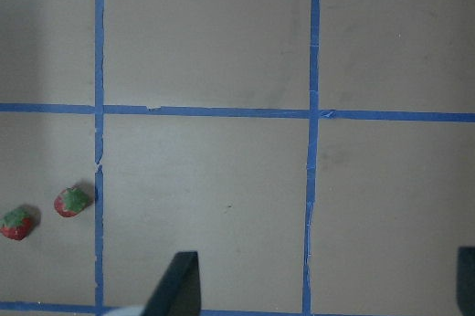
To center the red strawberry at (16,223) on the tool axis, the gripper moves 0.32 m left and 0.10 m down.
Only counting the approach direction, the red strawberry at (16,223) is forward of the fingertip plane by 0.29 m.
